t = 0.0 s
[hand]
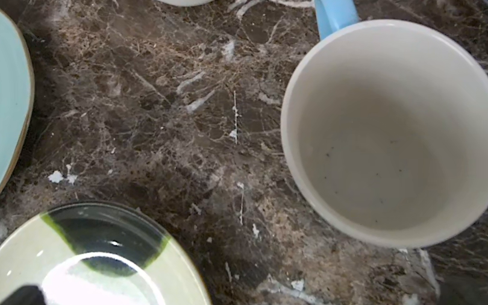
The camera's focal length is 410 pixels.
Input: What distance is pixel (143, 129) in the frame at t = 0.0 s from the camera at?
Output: 11.3 inches.
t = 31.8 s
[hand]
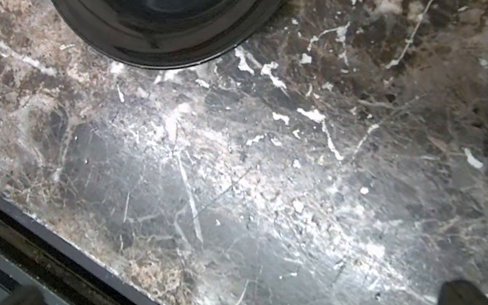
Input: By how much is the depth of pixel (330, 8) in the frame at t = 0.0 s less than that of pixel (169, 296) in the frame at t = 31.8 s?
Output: 2.6 inches.
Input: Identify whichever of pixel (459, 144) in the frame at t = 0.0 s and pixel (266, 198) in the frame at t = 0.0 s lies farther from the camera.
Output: Pixel (266, 198) in the frame at t = 0.0 s.
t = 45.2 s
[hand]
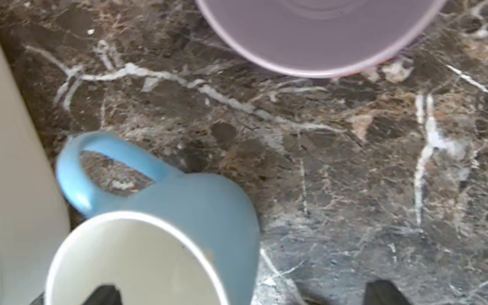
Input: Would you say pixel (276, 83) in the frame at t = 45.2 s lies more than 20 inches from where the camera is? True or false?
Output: False.
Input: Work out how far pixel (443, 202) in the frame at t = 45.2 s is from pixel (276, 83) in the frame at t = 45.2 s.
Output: 4.5 inches.
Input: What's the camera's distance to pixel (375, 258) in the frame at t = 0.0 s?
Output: 9.8 inches.
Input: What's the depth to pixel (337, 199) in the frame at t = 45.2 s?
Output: 9.9 inches.
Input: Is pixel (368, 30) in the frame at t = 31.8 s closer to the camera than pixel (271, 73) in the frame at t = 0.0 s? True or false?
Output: True.
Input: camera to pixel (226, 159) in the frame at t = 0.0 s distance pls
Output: 10.8 inches.
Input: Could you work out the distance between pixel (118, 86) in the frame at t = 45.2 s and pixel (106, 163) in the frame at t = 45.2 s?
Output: 2.0 inches.
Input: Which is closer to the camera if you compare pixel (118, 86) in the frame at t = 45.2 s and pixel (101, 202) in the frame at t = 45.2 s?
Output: Pixel (101, 202) in the frame at t = 45.2 s.
